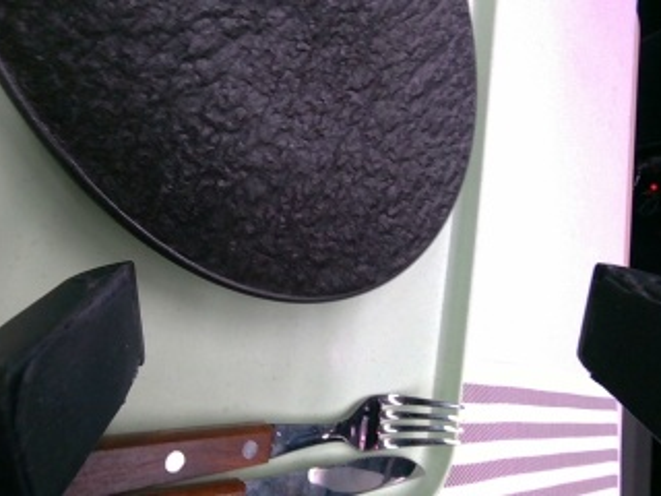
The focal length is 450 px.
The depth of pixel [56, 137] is 102 millimetres.
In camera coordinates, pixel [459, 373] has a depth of 229 millimetres.
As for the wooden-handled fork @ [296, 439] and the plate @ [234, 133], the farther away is the wooden-handled fork.
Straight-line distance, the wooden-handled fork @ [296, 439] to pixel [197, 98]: 126 millimetres.
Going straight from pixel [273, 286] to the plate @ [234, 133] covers 51 millimetres.
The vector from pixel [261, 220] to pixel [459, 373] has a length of 141 millimetres.
